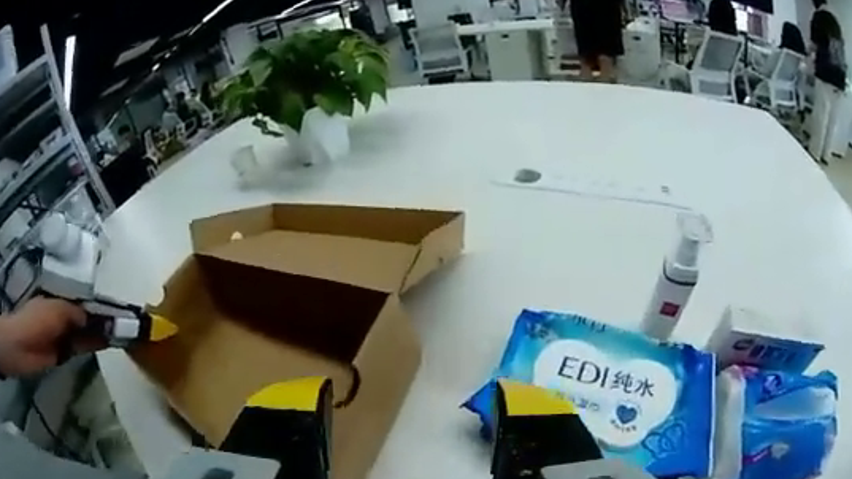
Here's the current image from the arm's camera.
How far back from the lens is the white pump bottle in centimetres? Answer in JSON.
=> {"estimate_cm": 17.7}
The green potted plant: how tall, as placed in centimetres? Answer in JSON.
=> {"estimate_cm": 26.4}
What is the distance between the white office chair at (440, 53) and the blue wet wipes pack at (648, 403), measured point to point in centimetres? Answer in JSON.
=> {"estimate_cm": 339.1}
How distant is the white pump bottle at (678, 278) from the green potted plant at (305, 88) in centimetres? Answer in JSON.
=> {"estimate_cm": 64.2}
